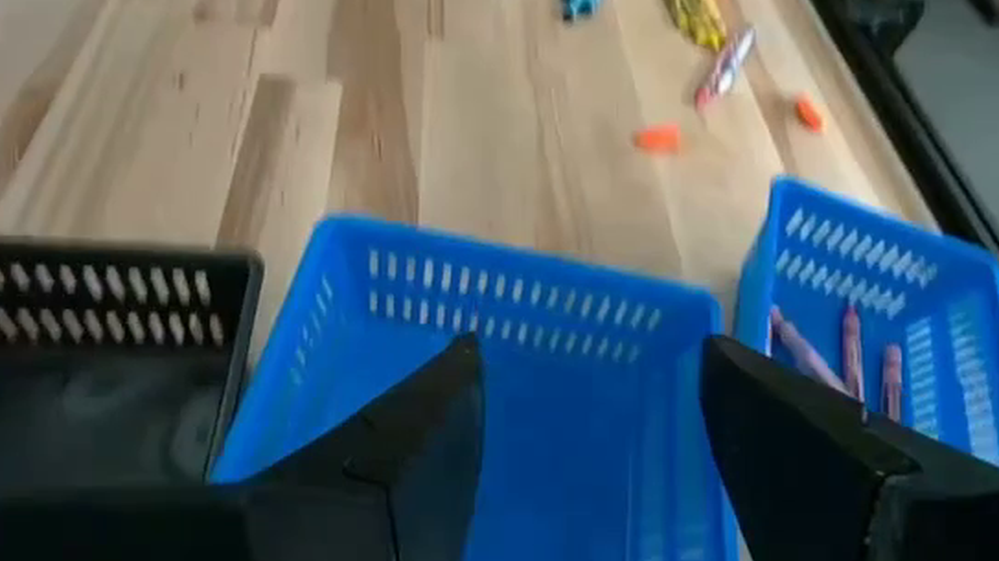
Of left or right, which half of the picture contains the scatter at <694, 8>?
=> right
Of the two sideways gaps around the scatter at <694, 8>, is the gap to the left border the larger one?
=> yes
